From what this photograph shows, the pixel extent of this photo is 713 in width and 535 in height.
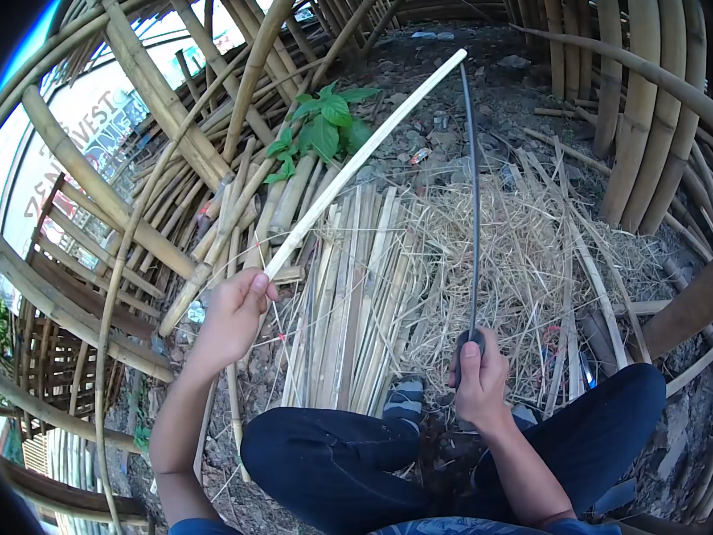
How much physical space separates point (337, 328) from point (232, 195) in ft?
2.596

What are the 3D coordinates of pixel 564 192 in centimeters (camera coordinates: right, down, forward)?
(65.1, -24.4, 66.0)

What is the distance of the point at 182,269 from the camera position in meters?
1.101

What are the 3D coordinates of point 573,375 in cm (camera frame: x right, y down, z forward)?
(52.7, 26.5, 47.6)

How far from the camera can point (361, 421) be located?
43.8 centimetres

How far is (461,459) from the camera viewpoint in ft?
1.731

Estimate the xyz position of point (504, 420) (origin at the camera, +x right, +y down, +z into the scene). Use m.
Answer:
(0.175, 0.185, 0.257)

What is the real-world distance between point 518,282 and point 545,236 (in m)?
0.197

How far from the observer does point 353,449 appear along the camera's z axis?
1.089 ft

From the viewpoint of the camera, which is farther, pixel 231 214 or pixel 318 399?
pixel 231 214

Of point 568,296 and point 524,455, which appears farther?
point 568,296

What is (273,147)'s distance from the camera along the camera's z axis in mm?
1170

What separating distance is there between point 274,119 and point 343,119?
3.878 ft

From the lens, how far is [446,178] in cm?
100.2

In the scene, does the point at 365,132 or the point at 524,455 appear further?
the point at 365,132

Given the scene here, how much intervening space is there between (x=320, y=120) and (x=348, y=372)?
97.0cm

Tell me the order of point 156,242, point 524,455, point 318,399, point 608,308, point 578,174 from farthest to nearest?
point 156,242 → point 578,174 → point 318,399 → point 608,308 → point 524,455

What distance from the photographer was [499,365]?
0.260 meters

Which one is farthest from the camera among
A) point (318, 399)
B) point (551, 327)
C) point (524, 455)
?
point (318, 399)

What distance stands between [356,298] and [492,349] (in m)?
0.550

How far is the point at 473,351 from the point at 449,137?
116.7 centimetres

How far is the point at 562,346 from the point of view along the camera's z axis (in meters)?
0.521

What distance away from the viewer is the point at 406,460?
485 mm
